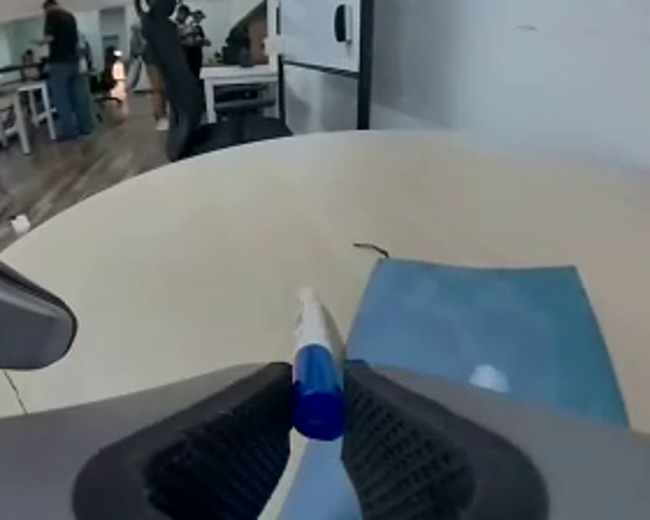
For this image, determine the depth of point column 634, row 94. Answer in a sentence. The image puts point column 634, row 94 at a depth of 50.7 cm.
Distance between point column 354, row 230 and point column 634, row 94 please
Answer in a sentence. The straight-line distance between point column 354, row 230 and point column 634, row 94 is 66.8 cm.
Is point column 117, row 205 farther from the camera than point column 240, row 63, or is it the other way around? Answer in a sentence. Comparing point column 117, row 205 with point column 240, row 63, the object at greater depth is point column 240, row 63.
From where the camera stands, is point column 154, row 277 or point column 511, row 131 closer? Answer in a sentence. The nearer to the camera, of point column 154, row 277 and point column 511, row 131, is point column 154, row 277.
For this image, is the camera closer to point column 354, row 230 or not, when compared with point column 388, row 142? yes
